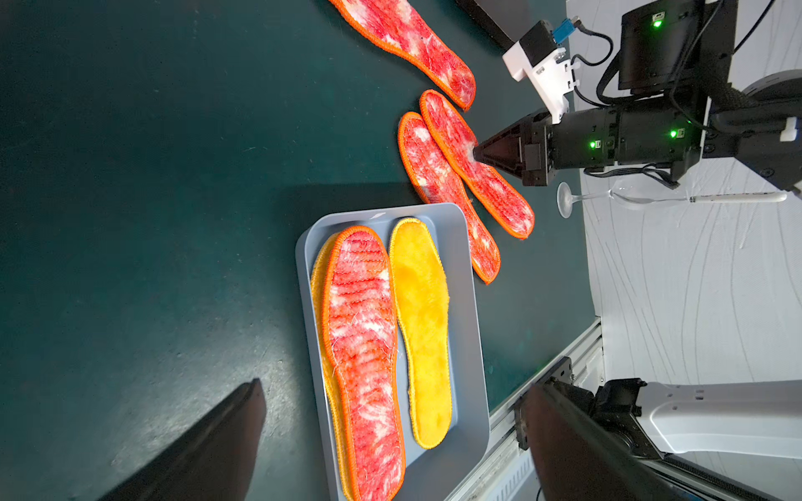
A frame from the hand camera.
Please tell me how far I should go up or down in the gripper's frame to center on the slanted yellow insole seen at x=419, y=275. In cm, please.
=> down 7.6
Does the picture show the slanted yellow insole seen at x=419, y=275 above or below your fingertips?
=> above
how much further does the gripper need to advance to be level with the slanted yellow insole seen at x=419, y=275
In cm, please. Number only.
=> 18.9
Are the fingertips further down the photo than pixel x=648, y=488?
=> no
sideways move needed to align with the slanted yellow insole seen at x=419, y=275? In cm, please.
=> right 2.4
